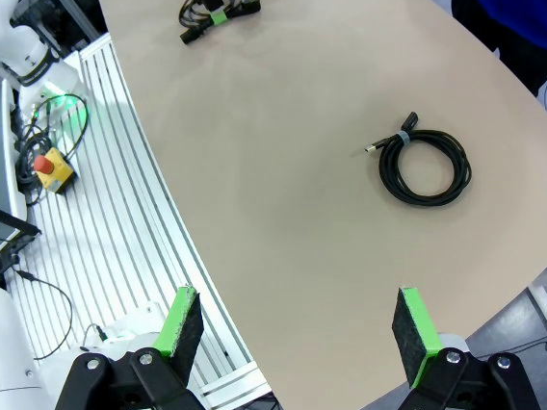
The surface at (239, 303) is at a depth of 17.4 inches.
The surface at (404, 202) is at a depth of 17.5 inches.
The surface at (225, 112) is at a depth of 21.3 inches.
The surface at (122, 137) is at a depth of 29.7 inches.
The surface at (292, 155) is at a depth of 19.5 inches.
The surface at (538, 242) is at a depth of 15.4 inches.
